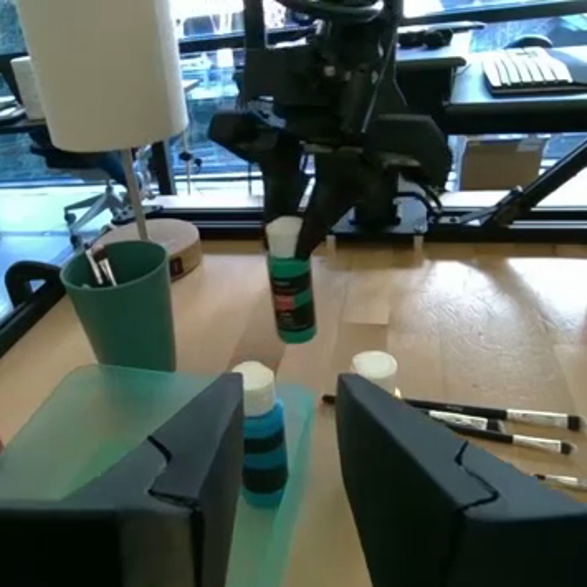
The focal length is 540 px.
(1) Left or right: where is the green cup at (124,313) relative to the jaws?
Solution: Left.
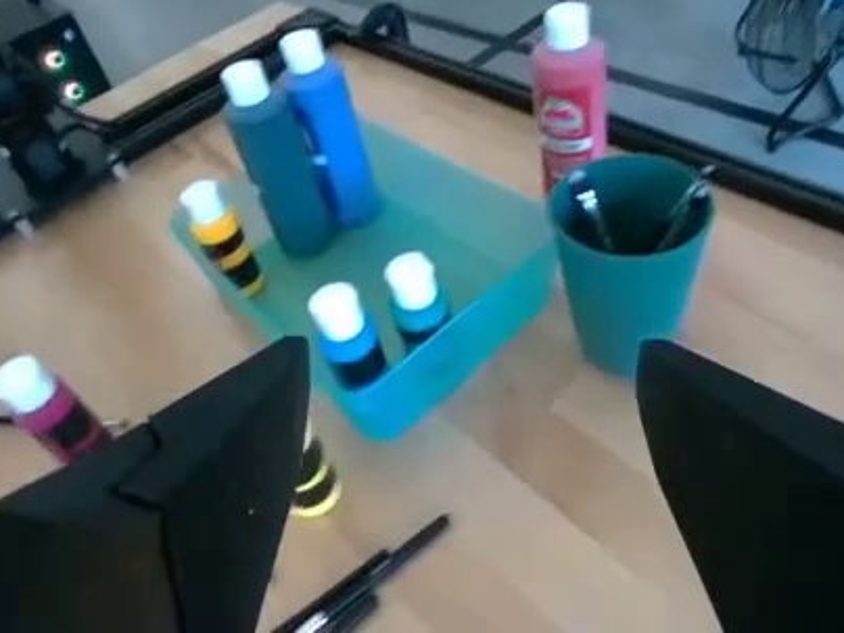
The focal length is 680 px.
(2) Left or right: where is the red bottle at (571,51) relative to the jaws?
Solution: Right.
